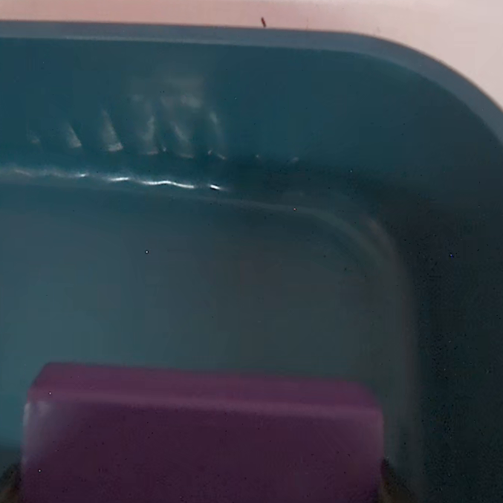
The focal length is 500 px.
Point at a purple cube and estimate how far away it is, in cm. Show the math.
Location: (189, 475)
Endpoints: (21, 466), (377, 487)
Apparent size = √((377 - 21)² + (487 - 466)²) = 357 px
Real size ≈ 6.1 cm
Depth = focal length · real size / apparent size = 500 · 6.1 / 357 = 8.5 cm
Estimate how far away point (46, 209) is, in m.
0.192
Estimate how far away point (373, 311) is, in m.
0.164
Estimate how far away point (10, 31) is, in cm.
14.1
